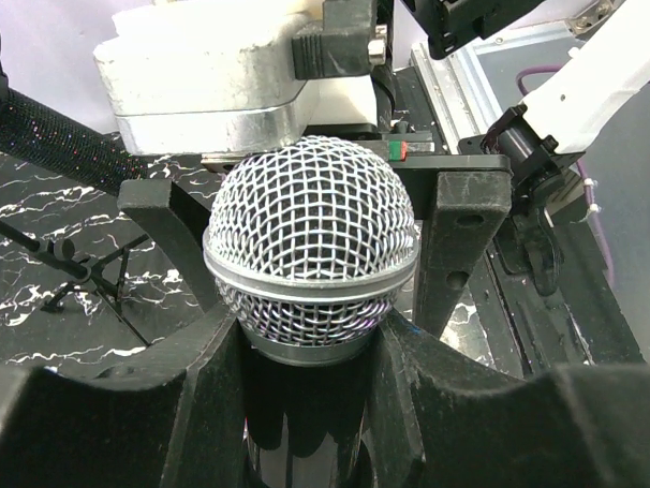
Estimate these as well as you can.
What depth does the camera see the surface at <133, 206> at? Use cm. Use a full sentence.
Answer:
The camera sees the surface at <133, 206> at a depth of 13.6 cm.
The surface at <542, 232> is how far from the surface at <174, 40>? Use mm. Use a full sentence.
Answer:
The vector from the surface at <174, 40> to the surface at <542, 232> has a length of 524 mm.
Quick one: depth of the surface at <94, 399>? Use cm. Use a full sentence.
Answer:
The surface at <94, 399> sits 3.2 cm from the camera.
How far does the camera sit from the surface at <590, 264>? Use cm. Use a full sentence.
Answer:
The surface at <590, 264> sits 50.3 cm from the camera.
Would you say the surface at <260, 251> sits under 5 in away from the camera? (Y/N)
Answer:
Y
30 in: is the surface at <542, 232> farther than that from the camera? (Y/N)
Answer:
N
